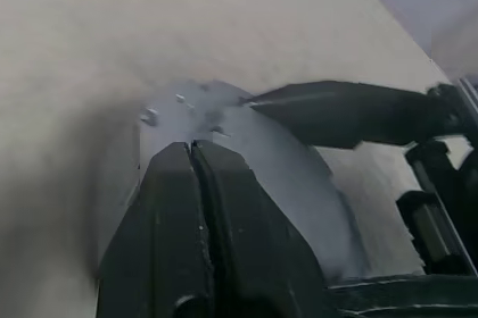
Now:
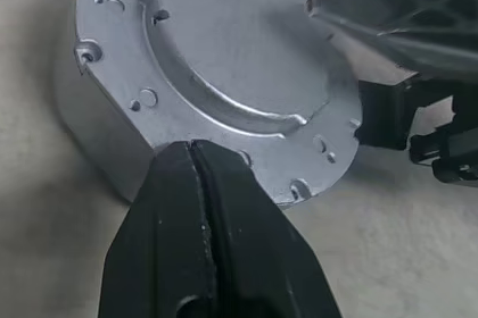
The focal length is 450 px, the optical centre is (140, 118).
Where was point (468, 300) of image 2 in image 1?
out of view
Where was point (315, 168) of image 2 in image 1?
hidden
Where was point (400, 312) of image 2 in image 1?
out of view
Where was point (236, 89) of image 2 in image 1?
hidden
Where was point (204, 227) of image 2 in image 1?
on the gripper
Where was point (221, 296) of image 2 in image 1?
on the gripper
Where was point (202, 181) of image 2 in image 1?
on the gripper
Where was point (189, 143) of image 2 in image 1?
on the gripper
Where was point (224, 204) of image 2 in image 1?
on the gripper
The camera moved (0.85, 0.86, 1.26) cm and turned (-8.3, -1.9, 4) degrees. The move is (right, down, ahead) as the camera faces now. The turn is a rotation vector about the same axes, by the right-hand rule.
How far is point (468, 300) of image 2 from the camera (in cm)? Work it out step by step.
Same point in image 1: out of view, so can't triangulate
Depth: about 16.8 cm
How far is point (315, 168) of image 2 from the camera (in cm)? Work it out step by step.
Same point in image 1: hidden, so can't triangulate
Depth: about 11.5 cm
